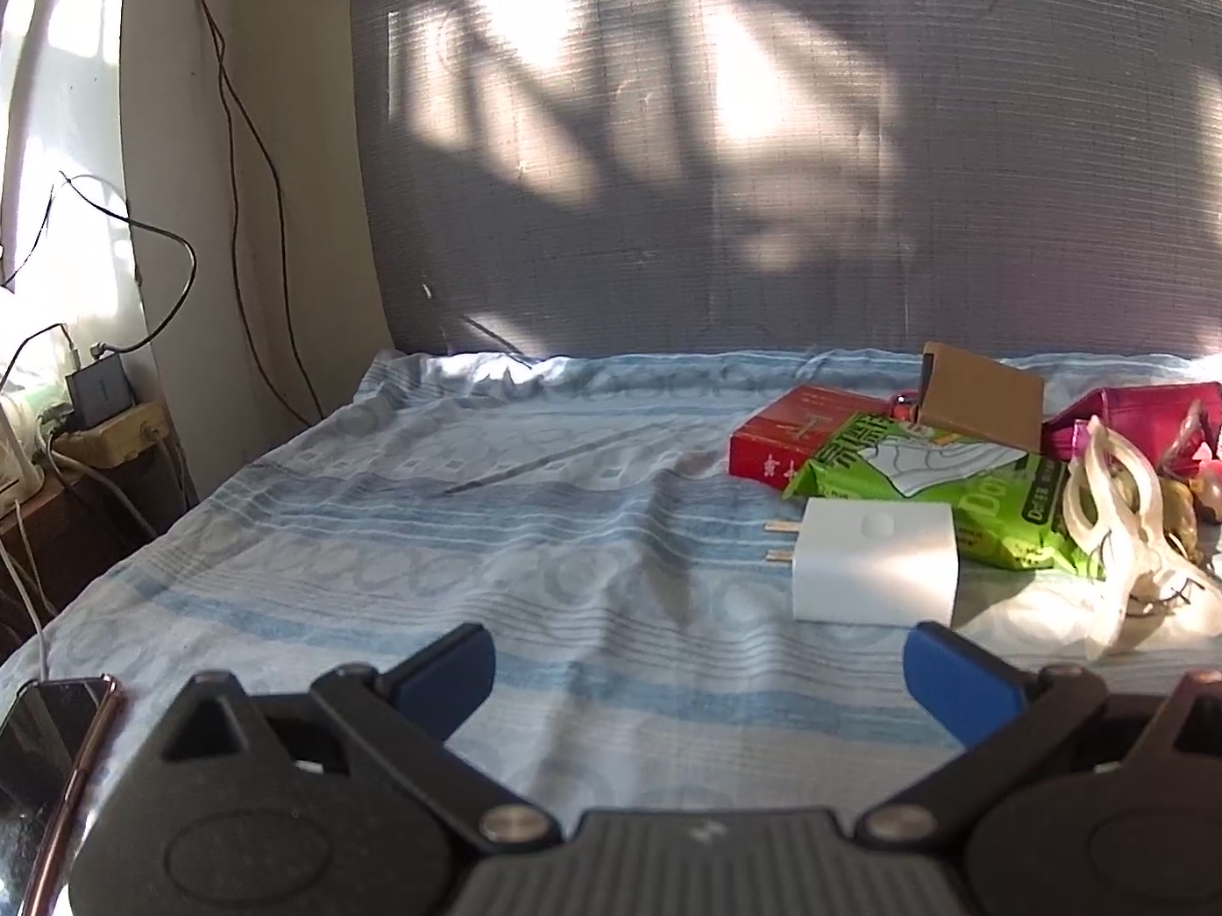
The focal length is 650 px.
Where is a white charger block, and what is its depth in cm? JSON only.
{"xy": [870, 561], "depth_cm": 20.5}
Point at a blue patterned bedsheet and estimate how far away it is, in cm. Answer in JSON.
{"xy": [563, 505], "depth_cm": 31.3}
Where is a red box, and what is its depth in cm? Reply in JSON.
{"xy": [787, 430], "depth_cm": 31.7}
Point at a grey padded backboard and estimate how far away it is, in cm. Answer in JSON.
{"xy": [1001, 114], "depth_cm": 36.7}
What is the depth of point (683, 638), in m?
0.213
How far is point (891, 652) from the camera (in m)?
0.197
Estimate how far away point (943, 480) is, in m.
0.251
